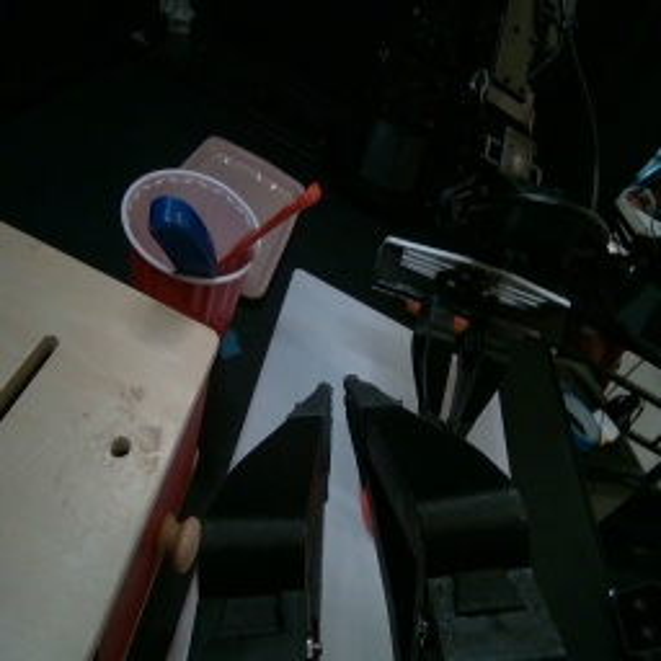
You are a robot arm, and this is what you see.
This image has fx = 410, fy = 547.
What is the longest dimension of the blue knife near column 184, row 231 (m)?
0.054 m

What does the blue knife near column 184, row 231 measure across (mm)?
27 mm

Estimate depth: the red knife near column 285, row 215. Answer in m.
0.246 m

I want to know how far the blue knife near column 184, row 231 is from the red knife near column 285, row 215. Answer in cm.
6.1 cm

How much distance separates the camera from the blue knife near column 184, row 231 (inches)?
8.4 in

